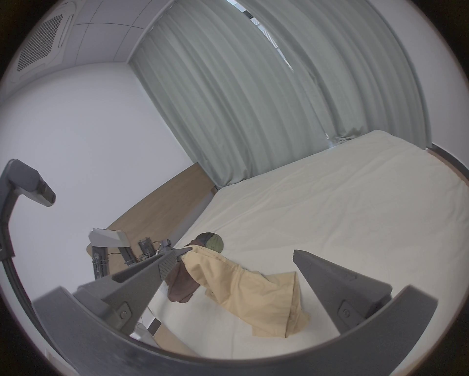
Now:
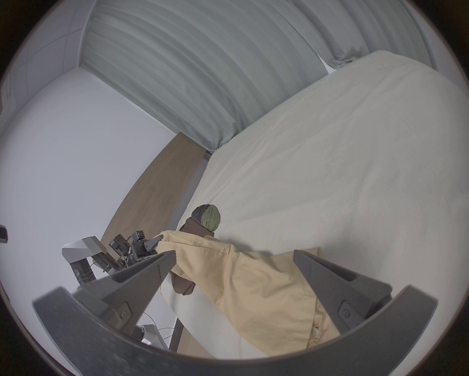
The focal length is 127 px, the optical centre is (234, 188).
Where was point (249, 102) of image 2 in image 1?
[261, 157]
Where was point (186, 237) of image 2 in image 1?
[211, 252]
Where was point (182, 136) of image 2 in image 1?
[198, 166]
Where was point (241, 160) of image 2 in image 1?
[247, 204]
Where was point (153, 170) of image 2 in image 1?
[167, 189]
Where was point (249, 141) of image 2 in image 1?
[256, 190]
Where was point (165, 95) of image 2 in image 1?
[195, 128]
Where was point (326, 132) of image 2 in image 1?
[314, 200]
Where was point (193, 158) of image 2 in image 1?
[202, 189]
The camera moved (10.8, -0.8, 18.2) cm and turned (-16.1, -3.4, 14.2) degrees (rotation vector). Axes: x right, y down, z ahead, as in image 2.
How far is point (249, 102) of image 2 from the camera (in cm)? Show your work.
Match in image 1: (261, 157)
Lens distortion: too large to triangulate
Estimated depth ≈ 98.2 cm
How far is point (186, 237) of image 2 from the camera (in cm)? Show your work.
Match in image 1: (211, 252)
Lens distortion: too large to triangulate
Estimated depth ≈ 30.3 cm
